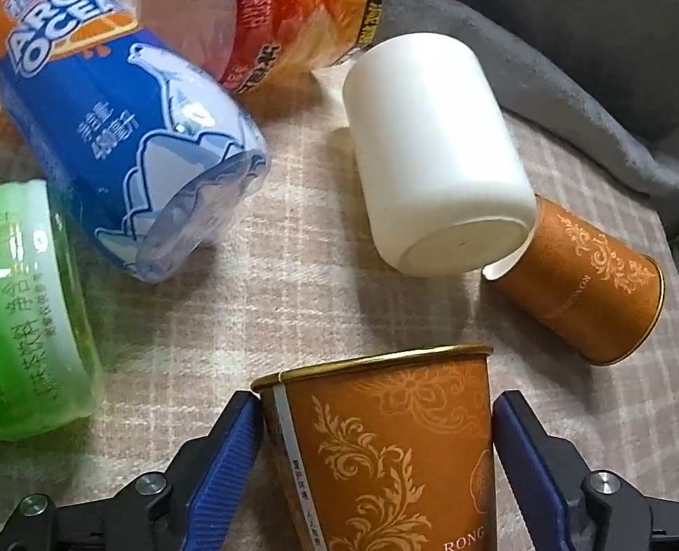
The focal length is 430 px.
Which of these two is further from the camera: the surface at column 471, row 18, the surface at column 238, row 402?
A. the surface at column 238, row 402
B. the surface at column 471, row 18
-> B
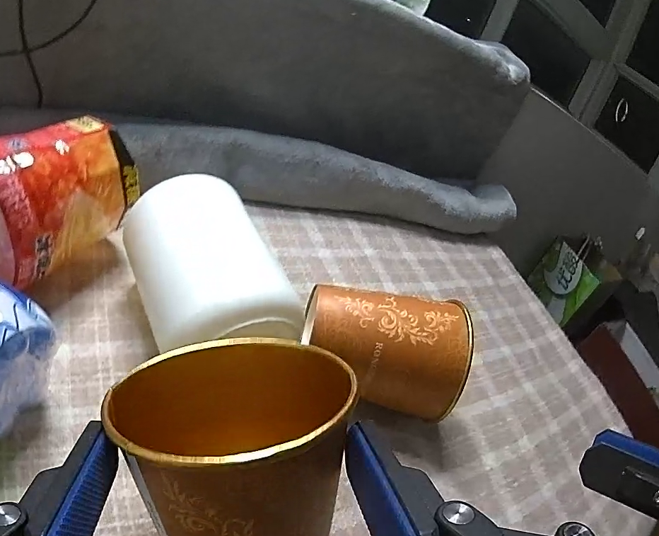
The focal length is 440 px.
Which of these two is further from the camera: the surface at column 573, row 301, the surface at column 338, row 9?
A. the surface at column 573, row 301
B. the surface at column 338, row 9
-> A
